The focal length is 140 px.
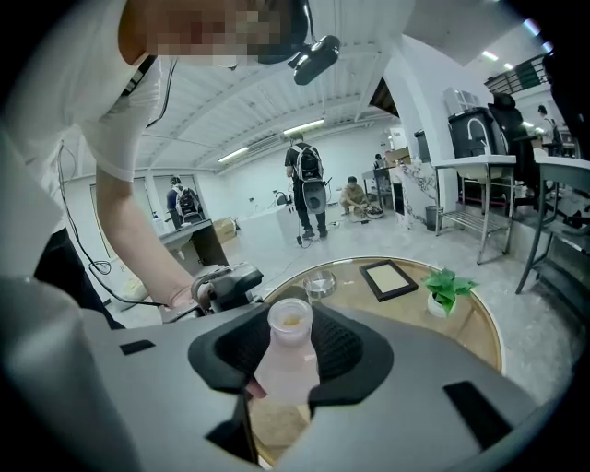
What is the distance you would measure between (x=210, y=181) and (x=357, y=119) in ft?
19.008

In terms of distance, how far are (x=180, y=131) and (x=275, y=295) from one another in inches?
140.51

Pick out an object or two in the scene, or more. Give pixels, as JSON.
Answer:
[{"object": "container", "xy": [288, 355]}]

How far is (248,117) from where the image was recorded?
9.369ft

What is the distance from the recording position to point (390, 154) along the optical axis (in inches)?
84.96

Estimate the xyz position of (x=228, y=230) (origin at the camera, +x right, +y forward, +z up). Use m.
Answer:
(-1.995, 4.165, 0.124)

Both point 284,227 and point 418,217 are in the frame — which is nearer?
point 418,217

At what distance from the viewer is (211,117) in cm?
228.6

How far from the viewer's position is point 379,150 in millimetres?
3974

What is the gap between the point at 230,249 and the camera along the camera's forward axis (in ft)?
10.394

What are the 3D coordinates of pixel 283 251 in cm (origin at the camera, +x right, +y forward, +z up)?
(-12.0, 200.0, -23.6)

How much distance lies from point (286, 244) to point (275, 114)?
3.547 metres

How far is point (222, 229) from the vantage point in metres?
3.973

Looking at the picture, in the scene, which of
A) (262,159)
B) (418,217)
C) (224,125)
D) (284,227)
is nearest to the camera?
(418,217)

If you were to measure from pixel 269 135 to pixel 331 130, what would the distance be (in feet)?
6.881

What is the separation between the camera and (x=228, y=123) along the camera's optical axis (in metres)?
2.765

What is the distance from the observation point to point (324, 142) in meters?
4.238

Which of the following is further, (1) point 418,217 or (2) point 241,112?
(2) point 241,112
